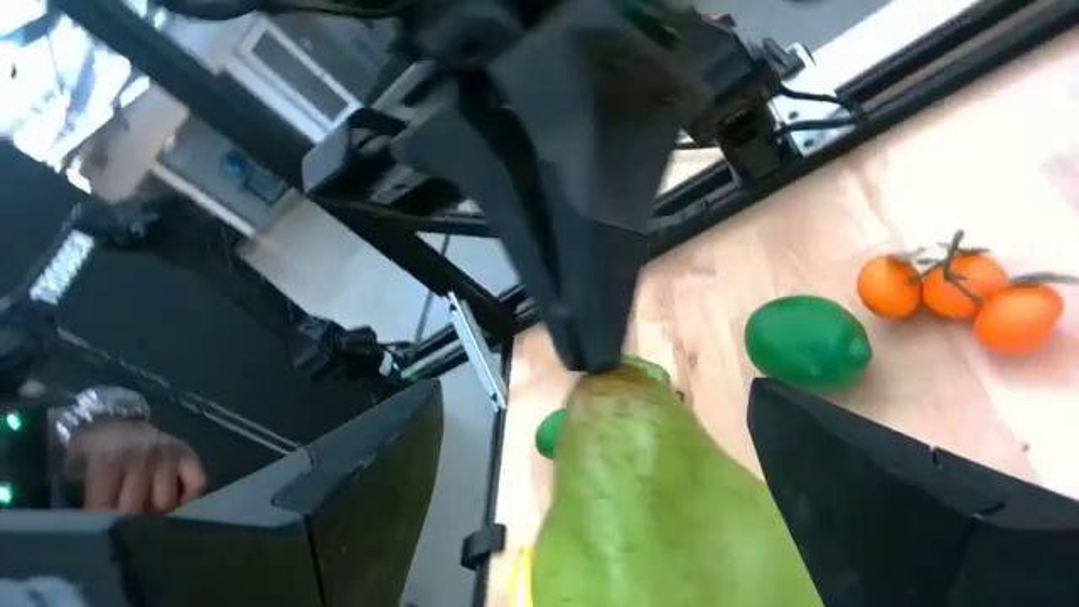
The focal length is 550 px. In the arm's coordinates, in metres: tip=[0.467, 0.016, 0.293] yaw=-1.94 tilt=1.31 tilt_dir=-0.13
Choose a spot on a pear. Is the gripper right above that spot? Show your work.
Pear: pixel (676, 496)
Where the gripper would land: (678, 464)
Offset right in the image ≈ -0.004 m
Offset up in the image ≈ -0.006 m
Image right, in the arm's axes = (cos(yaw), sin(yaw)) = (cos(-1.94), sin(-1.94)) = (-0.361, -0.933)
Image up, in the arm's axes = (-sin(yaw), cos(yaw)) = (0.933, -0.361)
Move = offset right * image right + offset up * image up = -0.004 * (-0.361, -0.933) + (-0.006) * (0.933, -0.361) = (-0.004, 0.006) m
New position = tip + move = (0.467, 0.016) + (-0.004, 0.006) = (0.463, 0.022) m
Distance to move = sqrt((-0.004)^2 + 0.006^2) = 0.007 m
Lined up (within 0.02 m)? 0.007 < 0.02, so yes
